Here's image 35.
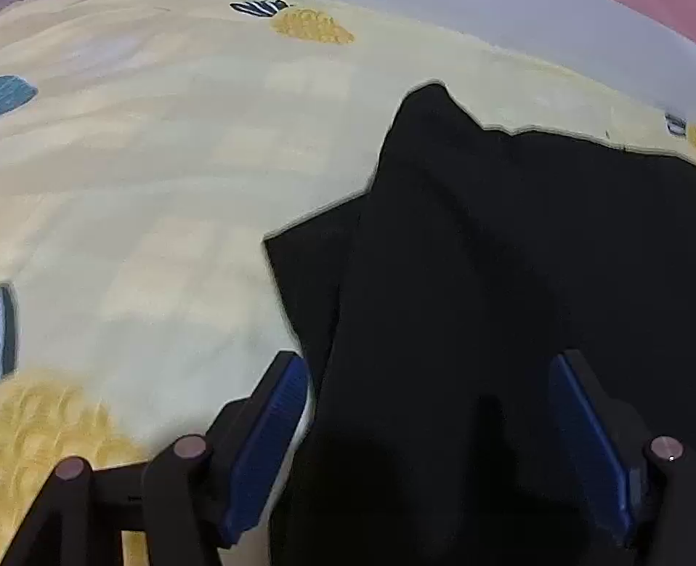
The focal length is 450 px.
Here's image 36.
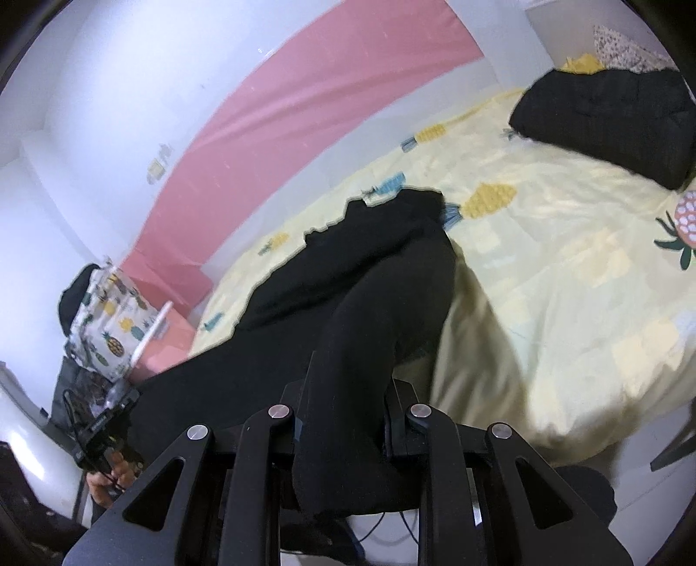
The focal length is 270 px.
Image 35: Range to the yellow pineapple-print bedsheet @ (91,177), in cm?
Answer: roughly 26.3 centimetres
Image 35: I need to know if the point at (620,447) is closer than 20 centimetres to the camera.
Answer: yes
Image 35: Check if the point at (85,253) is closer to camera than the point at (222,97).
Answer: yes
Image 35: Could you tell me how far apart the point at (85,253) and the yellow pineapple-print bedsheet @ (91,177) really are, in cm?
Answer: roughly 7.1 centimetres
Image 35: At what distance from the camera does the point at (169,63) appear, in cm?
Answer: roughly 38.1 centimetres
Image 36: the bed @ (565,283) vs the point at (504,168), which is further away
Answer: the point at (504,168)
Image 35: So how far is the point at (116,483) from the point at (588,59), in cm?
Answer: roughly 76.4 centimetres
